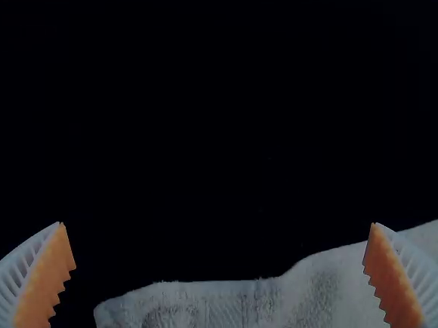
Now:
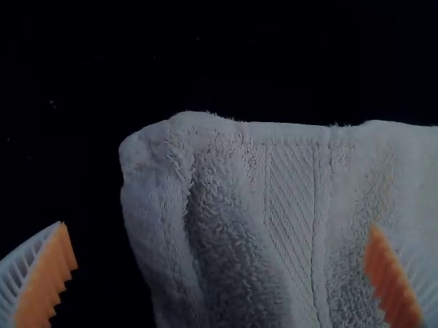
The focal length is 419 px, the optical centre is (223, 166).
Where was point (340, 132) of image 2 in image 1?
[263, 284]
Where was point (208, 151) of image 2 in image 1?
[154, 316]
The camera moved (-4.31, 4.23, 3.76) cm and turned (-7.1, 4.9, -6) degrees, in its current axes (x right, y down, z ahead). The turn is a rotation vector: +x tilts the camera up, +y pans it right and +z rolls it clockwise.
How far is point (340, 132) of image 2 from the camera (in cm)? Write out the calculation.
Same point in image 1: (263, 284)
Lens distortion: too large to triangulate
Depth by eye: about 14.2 cm
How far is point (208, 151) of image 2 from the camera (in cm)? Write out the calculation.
Same point in image 1: (154, 316)
Lens distortion: too large to triangulate
Depth by eye: about 12.6 cm
